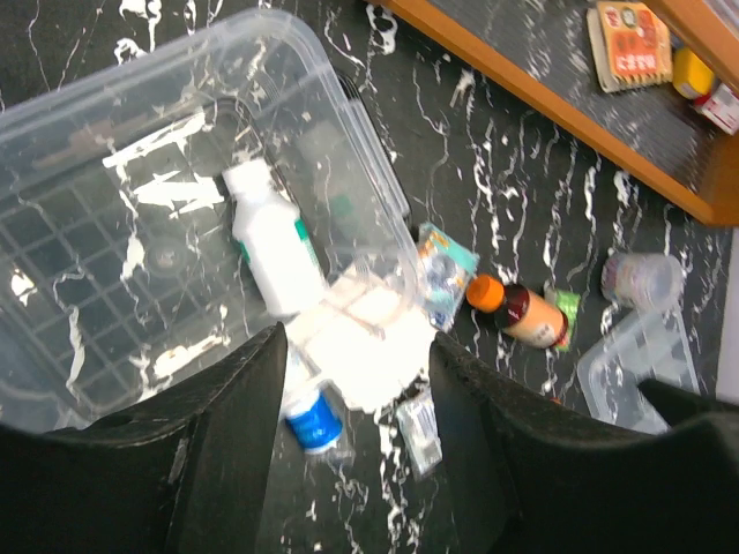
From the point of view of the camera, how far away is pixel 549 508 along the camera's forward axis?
57 mm

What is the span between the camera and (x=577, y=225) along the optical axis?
465 millimetres

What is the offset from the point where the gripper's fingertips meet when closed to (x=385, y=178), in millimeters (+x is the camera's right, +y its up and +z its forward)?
(14, 71, 81)

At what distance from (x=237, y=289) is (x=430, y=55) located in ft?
0.793

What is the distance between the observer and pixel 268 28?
0.641 ft

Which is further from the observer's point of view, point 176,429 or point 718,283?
point 718,283

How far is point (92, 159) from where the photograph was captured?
0.899 feet

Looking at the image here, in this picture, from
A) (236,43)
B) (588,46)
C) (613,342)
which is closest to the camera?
(236,43)

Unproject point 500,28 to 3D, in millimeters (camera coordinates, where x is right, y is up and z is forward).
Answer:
(121, 220, 391)

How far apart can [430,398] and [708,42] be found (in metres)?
0.312

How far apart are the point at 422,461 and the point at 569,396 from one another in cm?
20.2

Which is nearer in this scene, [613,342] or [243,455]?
[243,455]

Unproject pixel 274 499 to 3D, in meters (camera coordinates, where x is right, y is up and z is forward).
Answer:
(-0.068, -0.172, 0.354)

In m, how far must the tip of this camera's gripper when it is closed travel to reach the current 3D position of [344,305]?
0.194

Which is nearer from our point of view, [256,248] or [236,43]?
[236,43]

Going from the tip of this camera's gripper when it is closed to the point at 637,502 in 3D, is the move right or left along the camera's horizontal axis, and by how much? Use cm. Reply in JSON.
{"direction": "right", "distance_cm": 2.8}

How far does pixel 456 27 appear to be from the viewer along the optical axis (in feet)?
1.140

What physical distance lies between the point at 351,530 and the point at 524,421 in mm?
374

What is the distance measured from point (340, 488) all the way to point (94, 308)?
0.238 meters

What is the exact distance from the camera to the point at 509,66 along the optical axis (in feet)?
1.223

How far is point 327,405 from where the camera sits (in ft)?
1.106

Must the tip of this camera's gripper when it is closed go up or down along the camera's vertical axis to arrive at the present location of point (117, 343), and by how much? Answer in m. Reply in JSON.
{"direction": "down", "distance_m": 0.022}

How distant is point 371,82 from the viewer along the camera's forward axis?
1.139ft

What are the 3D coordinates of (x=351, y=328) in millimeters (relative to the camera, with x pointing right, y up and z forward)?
(-7, -37, 348)

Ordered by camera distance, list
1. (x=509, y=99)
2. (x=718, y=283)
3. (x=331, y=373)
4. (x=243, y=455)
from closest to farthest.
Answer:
(x=243, y=455) → (x=331, y=373) → (x=509, y=99) → (x=718, y=283)

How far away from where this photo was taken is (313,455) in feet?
1.196

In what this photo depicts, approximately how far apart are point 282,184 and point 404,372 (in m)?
0.180
